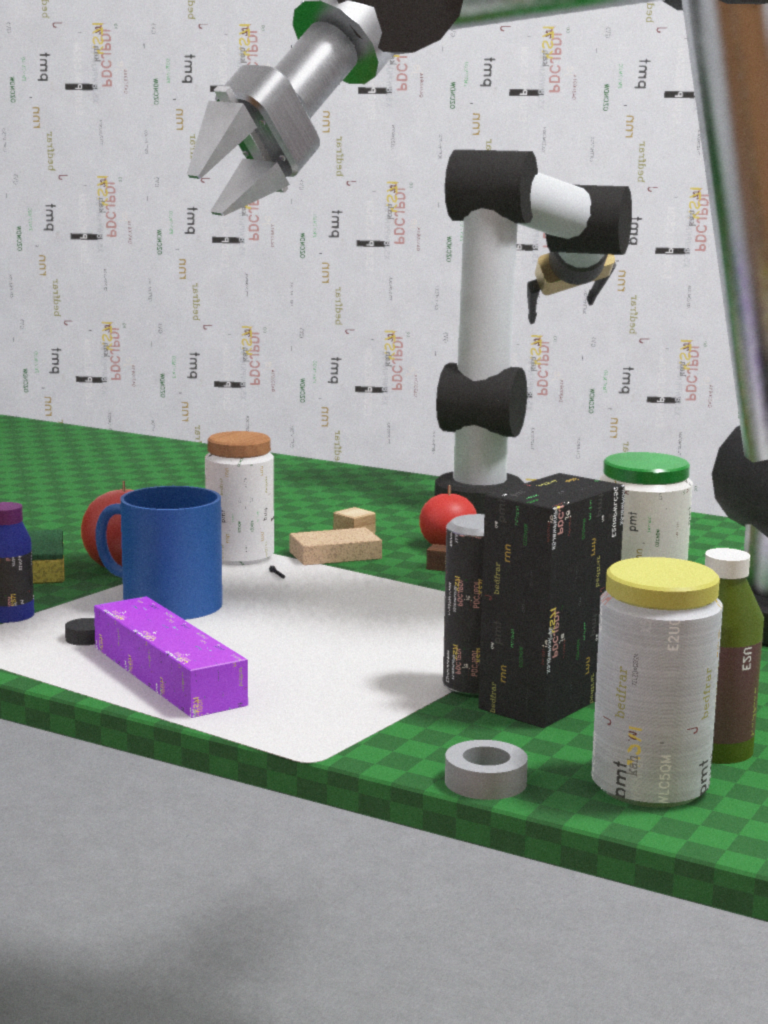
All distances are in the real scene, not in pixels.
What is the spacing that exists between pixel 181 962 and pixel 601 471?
176.1cm

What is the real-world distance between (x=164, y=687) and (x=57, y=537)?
0.38 metres

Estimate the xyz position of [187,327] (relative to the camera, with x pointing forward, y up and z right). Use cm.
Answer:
(389.7, 46.2, -49.2)

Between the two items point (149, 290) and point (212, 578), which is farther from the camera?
point (149, 290)

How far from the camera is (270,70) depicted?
1156 mm

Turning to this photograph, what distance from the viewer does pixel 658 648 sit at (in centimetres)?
97.8

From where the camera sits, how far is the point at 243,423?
3941 mm

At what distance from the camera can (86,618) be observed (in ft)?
4.34

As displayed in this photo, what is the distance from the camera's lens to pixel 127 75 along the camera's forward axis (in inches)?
148.07

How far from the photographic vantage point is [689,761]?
1.00m

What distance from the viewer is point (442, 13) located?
47.61 inches

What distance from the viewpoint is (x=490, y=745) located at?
105.8 centimetres

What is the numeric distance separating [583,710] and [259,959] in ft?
5.21

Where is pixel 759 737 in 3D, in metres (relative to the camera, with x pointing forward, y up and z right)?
(1.127, -0.163, 0.272)

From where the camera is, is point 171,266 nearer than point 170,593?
No

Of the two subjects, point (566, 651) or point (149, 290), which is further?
point (149, 290)

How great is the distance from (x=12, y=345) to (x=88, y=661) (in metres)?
2.85
